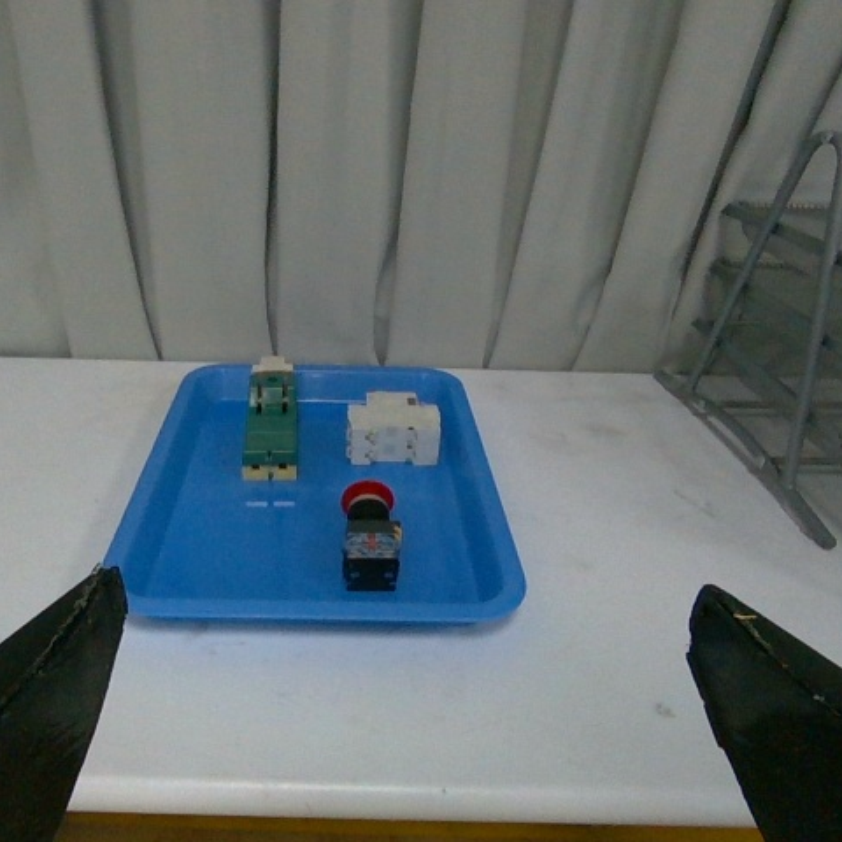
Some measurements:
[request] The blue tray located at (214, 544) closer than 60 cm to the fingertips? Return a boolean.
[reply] true
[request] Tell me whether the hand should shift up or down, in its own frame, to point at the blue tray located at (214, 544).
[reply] down
